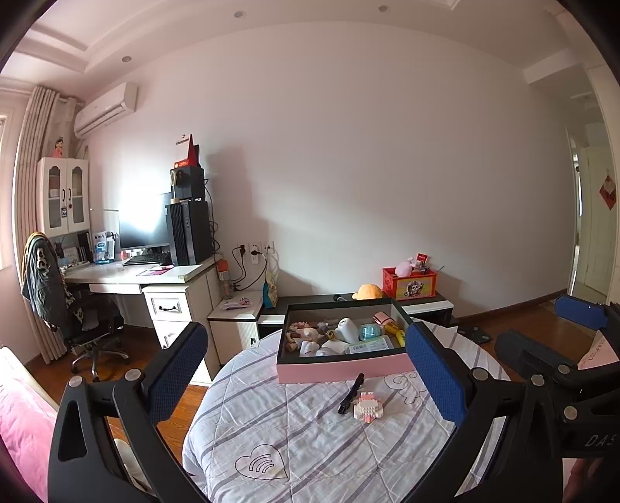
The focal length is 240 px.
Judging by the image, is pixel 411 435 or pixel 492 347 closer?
pixel 411 435

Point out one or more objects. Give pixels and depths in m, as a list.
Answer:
- striped quilt (310,445): 0.247 m
- hair clip (351,394): 0.331 m
- pink box (345,370): 0.381 m
- block toy (367,407): 0.287 m

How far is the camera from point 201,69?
1.353 m

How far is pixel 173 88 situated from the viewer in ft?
4.538

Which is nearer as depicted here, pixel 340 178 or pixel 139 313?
pixel 340 178

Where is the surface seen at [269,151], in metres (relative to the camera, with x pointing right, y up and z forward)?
(-0.234, 0.687, 1.481)

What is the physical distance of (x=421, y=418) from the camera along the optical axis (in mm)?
265

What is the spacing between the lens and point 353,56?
52.02 inches

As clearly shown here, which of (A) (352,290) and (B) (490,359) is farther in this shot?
(A) (352,290)

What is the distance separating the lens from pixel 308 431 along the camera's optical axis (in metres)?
0.275

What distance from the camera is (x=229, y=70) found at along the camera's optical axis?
136.3 cm

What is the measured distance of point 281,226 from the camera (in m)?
1.565

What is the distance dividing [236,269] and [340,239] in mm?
735

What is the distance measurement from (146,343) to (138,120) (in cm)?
193.1

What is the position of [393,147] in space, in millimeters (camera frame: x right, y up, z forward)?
(622, 740, 1454)

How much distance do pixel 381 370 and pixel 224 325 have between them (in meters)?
1.103

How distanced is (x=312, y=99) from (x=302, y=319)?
4.872 ft

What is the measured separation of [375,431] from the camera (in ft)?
0.852
